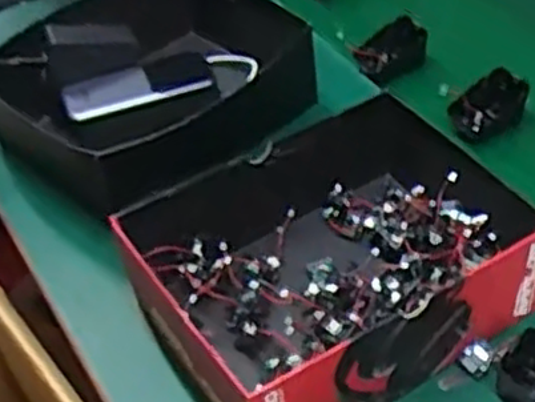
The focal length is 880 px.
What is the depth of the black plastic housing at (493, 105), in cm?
78.8
